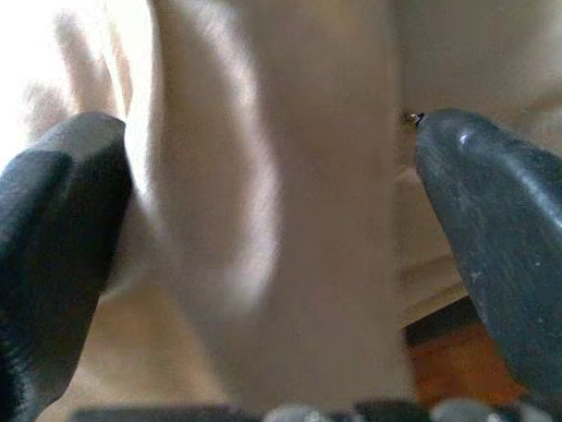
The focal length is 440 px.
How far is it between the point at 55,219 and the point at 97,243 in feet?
0.041

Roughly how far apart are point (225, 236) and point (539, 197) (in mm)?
54

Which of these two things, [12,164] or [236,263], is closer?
[12,164]

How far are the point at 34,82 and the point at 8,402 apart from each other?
0.216ft

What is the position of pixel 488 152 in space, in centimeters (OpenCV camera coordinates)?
(3.4, -1.0, 7.2)

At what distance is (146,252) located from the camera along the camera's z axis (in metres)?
0.079

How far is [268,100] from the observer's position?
9.3 centimetres

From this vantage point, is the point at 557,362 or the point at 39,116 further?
the point at 39,116

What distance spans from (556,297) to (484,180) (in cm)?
2.1

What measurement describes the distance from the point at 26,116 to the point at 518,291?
0.322 feet

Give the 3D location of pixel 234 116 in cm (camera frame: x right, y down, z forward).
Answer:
(-1.0, -2.0, 9.0)

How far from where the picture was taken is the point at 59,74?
92 mm

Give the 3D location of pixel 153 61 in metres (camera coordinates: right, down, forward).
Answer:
(-0.025, -0.028, 0.081)

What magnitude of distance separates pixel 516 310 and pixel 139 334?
2.66 inches

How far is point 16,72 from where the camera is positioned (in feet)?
0.310

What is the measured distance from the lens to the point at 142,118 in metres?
0.078

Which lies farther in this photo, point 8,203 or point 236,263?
point 236,263

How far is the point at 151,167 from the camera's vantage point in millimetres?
77

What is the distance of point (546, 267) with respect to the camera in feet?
0.204

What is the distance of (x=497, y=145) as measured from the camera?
73 millimetres

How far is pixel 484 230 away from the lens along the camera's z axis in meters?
0.075
